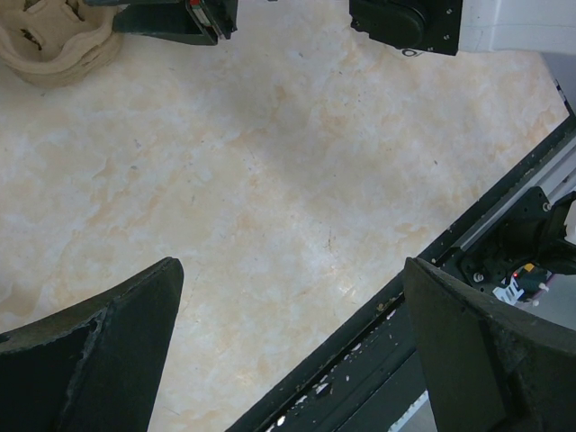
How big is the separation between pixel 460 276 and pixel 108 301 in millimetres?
532

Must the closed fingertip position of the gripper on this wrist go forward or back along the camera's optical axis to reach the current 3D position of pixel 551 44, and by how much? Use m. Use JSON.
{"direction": "forward", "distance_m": 0.088}

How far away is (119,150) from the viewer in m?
0.406

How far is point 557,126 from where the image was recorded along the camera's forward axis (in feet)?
2.064

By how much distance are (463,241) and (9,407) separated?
1.877ft

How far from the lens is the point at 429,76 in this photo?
54.5cm

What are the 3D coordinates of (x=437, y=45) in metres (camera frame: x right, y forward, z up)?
(0.105, 0.269, 0.119)

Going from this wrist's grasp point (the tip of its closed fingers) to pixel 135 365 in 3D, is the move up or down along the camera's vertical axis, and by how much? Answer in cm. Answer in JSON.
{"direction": "down", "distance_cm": 2.2}

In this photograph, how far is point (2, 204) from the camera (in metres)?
0.370

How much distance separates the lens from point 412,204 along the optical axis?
527mm

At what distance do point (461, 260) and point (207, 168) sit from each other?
36.7 cm

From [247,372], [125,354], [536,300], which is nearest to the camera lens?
[125,354]

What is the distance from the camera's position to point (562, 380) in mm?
62

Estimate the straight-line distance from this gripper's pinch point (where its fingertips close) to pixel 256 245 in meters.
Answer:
0.306

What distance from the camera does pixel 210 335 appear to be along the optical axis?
0.431 m

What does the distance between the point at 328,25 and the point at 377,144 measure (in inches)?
6.46

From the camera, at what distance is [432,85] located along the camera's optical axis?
0.545m

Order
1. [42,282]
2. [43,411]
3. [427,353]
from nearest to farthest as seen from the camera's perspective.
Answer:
[43,411] < [427,353] < [42,282]

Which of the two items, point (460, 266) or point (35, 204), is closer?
point (35, 204)

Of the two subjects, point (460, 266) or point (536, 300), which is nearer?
point (460, 266)

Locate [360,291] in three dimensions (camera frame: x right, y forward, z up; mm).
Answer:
(92, 496, -96)

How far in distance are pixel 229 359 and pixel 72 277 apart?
0.187m

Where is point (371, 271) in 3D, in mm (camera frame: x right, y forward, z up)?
(107, 502, -71)

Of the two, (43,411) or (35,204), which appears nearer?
(43,411)

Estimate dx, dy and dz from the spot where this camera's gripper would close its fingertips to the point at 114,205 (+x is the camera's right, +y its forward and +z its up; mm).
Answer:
(-181, 254, 30)

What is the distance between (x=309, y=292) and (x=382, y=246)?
11.8 centimetres

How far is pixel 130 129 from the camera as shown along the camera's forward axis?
41.1 cm
